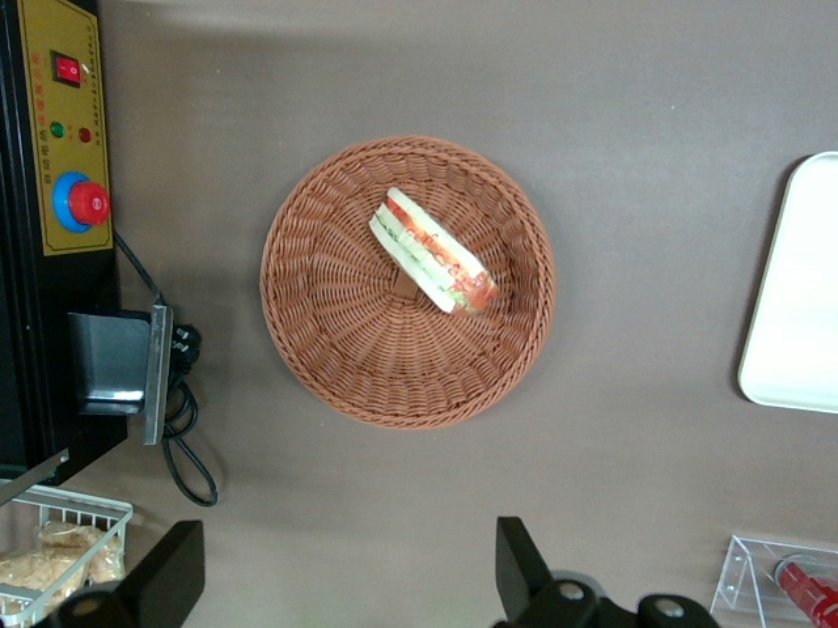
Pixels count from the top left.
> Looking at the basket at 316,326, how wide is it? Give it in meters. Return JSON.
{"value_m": 0.296}
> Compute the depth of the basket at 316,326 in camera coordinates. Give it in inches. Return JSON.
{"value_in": 22.0}
